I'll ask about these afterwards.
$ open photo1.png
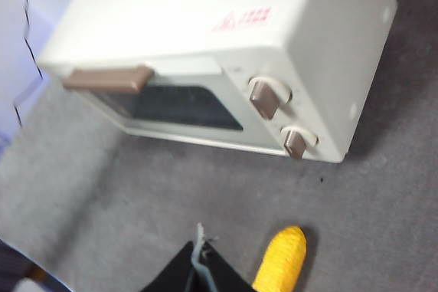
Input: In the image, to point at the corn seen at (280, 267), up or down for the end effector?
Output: Down.
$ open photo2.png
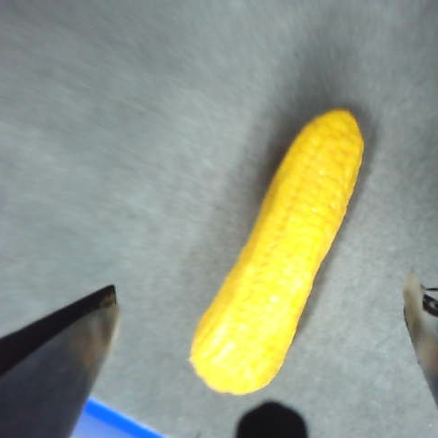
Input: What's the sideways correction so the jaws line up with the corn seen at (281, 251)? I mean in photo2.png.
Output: Right by 0.7 centimetres.
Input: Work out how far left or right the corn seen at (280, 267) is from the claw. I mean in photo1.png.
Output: Right by 8.0 centimetres.
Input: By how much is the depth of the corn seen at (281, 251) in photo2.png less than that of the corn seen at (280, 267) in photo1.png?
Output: 17.0 centimetres.
